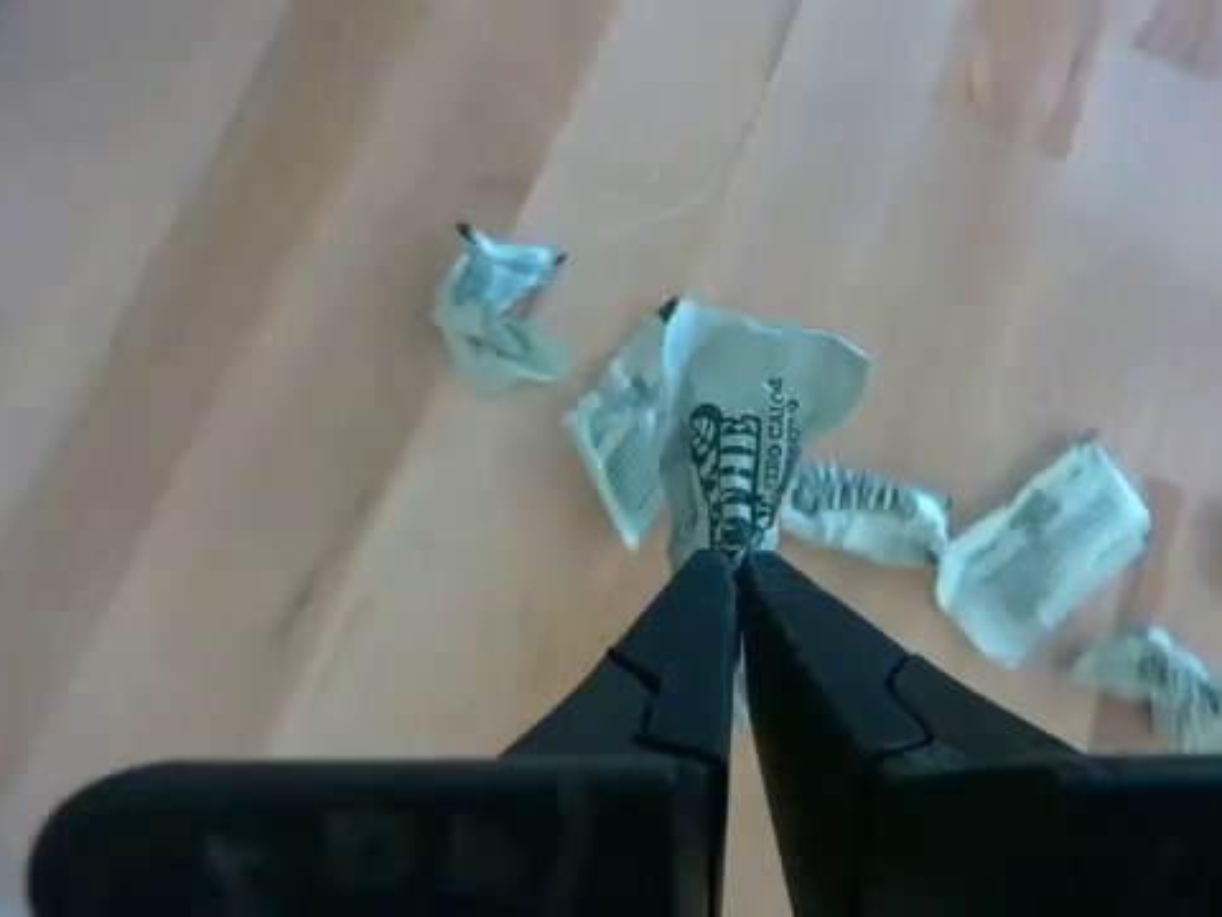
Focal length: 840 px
**Question:** Width of the packet seen at (1062,538) please.
A. 1.2 in
B. 0.5 in
**Answer:** A

